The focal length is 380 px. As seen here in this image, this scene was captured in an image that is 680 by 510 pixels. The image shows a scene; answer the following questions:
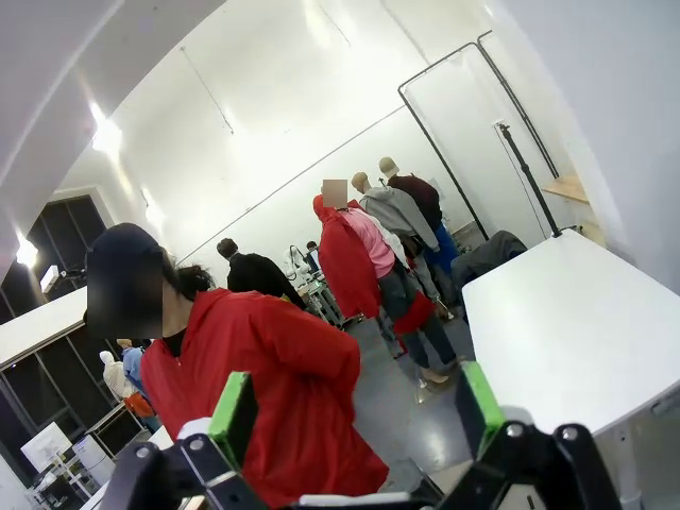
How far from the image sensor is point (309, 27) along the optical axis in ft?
15.530

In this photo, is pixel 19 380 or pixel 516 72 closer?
pixel 516 72

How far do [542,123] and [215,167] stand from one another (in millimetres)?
4452

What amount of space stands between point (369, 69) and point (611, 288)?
15.844 ft

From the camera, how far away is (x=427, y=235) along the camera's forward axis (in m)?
3.184

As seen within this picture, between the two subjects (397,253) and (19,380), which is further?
(19,380)

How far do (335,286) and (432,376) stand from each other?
926 mm

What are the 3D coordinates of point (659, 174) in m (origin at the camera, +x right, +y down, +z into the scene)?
(1.160, -0.326, 1.009)

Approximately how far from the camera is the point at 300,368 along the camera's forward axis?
2.734ft

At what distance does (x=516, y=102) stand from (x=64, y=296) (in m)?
7.353

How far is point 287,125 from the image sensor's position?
5143 mm

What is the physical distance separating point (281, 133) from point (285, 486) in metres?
5.068

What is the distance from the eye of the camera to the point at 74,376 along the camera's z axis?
5.735 meters

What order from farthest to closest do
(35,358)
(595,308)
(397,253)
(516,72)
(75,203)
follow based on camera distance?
(75,203) > (35,358) > (516,72) > (397,253) > (595,308)

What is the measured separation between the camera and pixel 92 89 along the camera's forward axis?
1292mm

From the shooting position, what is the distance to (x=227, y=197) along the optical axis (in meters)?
5.488

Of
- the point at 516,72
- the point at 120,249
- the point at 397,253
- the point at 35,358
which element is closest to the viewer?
the point at 120,249

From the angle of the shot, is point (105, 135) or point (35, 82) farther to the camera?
point (105, 135)

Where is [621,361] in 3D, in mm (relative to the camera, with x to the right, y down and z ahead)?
(622, 215, 664)

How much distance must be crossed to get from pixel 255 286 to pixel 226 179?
304.3 cm

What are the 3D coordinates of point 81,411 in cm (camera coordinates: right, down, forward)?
(-478.0, 271.7, 552.8)

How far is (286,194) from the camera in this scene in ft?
17.594

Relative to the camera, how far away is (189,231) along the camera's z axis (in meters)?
5.727
